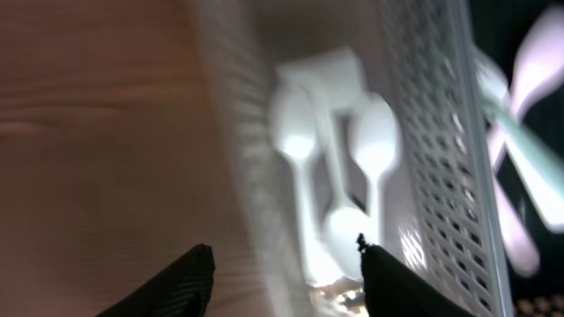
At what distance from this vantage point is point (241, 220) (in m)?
0.253

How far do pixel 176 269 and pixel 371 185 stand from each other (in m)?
0.194

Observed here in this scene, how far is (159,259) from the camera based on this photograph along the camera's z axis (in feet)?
0.865

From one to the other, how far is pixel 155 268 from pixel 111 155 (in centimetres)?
11.1

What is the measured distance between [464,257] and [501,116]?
0.114 metres

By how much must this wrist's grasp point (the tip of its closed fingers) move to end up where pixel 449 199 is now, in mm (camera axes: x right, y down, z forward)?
(111, -7, 94)

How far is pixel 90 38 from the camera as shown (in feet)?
0.801

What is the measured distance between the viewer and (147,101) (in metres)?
0.247

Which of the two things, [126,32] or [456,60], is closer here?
[456,60]

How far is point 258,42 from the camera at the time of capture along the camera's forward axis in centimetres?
23.4

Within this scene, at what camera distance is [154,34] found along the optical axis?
240 mm

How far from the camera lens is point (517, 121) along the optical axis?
0.713 feet

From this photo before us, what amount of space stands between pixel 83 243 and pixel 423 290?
306mm

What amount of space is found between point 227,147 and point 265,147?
1.29 inches

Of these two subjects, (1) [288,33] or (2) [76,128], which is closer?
(1) [288,33]

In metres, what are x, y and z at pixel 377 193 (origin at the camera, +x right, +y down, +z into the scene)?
(0.078, 0.028, 0.239)

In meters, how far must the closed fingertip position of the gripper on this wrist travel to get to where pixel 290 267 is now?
0.172

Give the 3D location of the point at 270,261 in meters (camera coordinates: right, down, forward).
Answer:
(-0.012, 0.092, 0.256)

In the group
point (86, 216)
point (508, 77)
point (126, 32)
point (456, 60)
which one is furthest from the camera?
point (86, 216)

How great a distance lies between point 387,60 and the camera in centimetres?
22.6

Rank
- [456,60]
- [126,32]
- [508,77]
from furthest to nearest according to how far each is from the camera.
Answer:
1. [126,32]
2. [508,77]
3. [456,60]

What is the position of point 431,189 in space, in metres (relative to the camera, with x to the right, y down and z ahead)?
(0.111, 0.023, 0.216)

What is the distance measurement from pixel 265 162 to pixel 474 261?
162 millimetres

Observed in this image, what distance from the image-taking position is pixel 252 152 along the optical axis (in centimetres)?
24.5

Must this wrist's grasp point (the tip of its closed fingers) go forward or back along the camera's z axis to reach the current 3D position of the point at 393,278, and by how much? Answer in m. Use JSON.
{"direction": "back", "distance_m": 0.026}

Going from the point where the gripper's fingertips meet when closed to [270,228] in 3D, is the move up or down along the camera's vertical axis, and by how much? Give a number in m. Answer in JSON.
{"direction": "down", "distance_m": 0.027}

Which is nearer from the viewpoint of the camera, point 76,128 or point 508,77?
point 508,77
